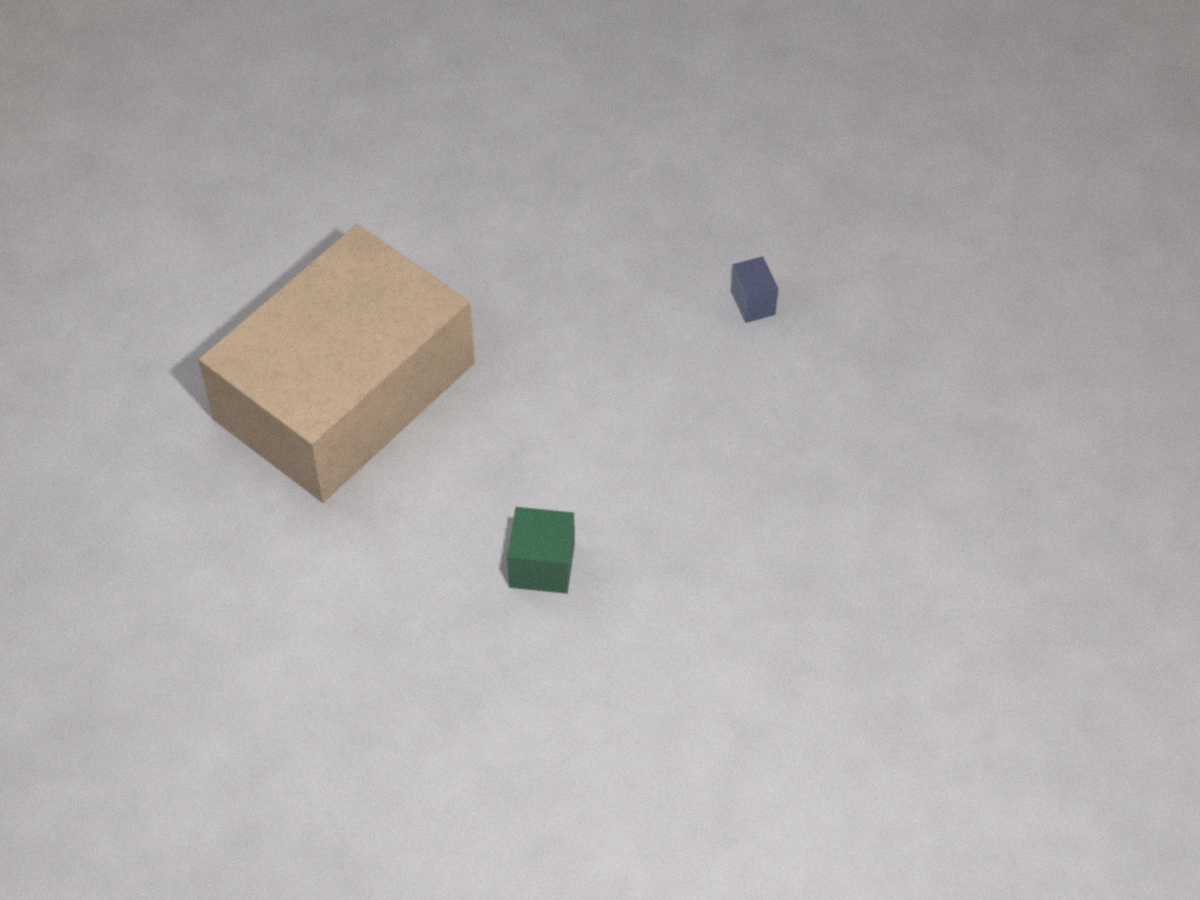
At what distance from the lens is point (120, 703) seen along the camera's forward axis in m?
1.87

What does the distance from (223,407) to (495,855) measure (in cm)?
48.1

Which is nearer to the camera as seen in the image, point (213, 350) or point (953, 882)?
point (953, 882)

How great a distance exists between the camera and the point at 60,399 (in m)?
2.04

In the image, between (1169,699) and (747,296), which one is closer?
(1169,699)

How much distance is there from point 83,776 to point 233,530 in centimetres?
25.7

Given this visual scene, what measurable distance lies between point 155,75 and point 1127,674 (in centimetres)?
112.2

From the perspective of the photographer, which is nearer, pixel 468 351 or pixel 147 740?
pixel 147 740

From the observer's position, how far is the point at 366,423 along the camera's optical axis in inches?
77.09

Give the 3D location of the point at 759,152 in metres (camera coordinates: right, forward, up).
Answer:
(0.157, 2.206, 0.293)

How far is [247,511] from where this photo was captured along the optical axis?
1974 mm

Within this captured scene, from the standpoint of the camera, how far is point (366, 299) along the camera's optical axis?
1.99 meters

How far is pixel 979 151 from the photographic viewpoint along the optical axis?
220.7 cm

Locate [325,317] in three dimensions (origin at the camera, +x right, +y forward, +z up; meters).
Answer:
(-0.242, 1.974, 0.117)

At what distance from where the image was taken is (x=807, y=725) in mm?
1858

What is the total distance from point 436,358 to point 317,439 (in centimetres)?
15.0

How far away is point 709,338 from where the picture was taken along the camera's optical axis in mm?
2079
